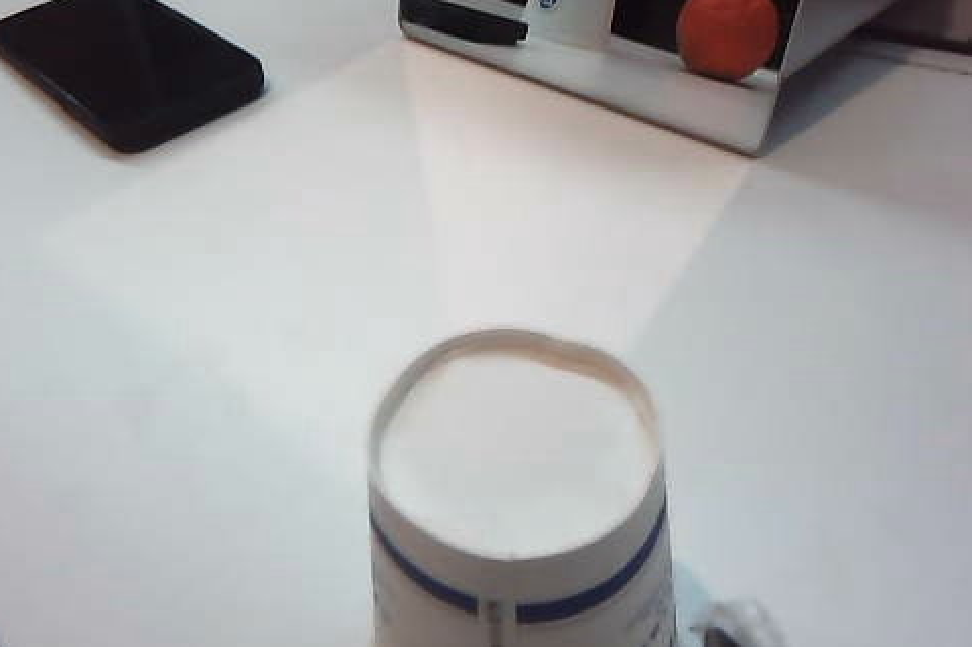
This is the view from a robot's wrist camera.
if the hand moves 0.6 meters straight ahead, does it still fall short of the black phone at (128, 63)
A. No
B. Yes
A.
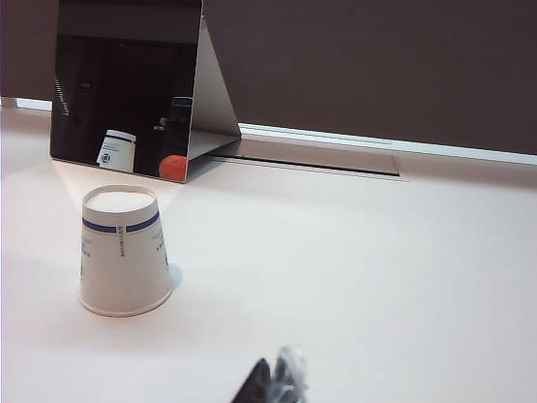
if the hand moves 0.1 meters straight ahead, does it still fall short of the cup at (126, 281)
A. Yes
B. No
A.
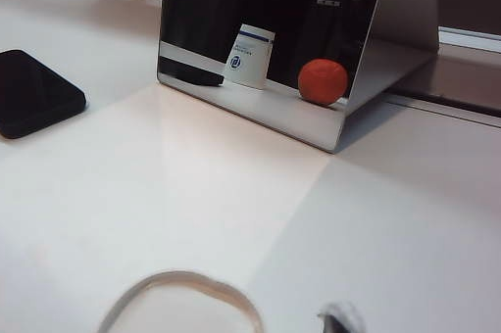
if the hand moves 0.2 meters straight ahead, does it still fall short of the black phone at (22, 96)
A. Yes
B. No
A.
